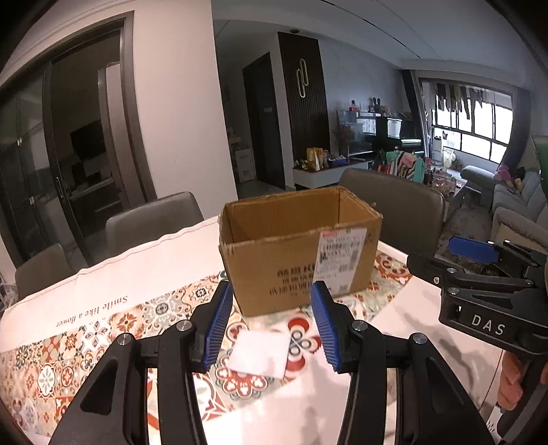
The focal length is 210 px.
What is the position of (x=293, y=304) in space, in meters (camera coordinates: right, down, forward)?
(0.036, 0.117, 0.332)

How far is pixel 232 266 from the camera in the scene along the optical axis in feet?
0.887

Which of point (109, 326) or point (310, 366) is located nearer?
point (310, 366)

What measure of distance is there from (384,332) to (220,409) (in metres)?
0.263

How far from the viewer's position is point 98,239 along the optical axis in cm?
242.6

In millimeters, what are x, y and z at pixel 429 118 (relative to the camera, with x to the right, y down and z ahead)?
(3728, -2707, 3371)

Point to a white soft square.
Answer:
(257, 352)

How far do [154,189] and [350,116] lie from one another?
2.856 m

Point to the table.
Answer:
(404, 308)

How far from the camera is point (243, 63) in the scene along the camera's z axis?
8.607ft

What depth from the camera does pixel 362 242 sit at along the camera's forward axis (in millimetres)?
288

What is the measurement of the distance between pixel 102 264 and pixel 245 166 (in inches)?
130.53

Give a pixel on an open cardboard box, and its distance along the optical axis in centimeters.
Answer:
(301, 253), 27.7 centimeters

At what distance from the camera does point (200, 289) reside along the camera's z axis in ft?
1.337

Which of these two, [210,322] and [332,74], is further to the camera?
[332,74]

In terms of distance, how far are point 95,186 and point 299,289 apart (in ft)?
11.347

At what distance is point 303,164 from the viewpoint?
250.4cm

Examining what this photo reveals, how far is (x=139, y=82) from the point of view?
894mm

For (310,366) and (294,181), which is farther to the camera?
(294,181)

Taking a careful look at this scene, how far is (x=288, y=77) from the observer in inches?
81.92
